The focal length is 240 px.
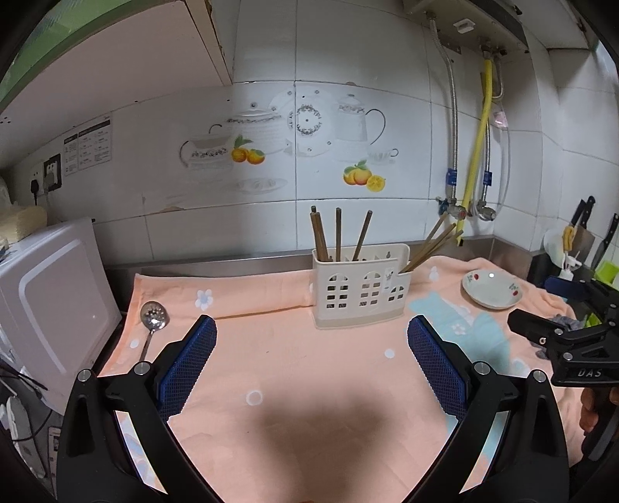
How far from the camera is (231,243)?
1.563 ft

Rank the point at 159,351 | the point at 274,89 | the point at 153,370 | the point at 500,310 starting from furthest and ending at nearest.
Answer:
the point at 500,310 > the point at 274,89 > the point at 159,351 > the point at 153,370

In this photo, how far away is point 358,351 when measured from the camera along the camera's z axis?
38.0 centimetres

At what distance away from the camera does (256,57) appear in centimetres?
34.5

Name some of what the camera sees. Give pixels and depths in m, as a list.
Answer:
- slotted spoon (153, 321): 0.399 m

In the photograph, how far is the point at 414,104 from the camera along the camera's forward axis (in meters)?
0.44

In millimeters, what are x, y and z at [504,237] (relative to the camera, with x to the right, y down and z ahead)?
(624, -41, 585)

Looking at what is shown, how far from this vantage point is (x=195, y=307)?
1.474ft

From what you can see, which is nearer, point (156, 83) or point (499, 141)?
point (156, 83)

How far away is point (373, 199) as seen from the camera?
50.6cm

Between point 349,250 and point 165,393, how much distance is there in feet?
1.36

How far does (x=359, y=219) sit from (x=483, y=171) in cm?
40.1

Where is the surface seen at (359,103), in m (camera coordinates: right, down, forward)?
(0.099, -0.305, 0.422)

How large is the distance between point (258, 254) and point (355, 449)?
1.313 ft

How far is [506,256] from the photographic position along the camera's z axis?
56.8cm

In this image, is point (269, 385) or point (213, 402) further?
point (269, 385)

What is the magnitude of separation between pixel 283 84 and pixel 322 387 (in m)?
0.53

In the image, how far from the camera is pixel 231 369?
0.33 m
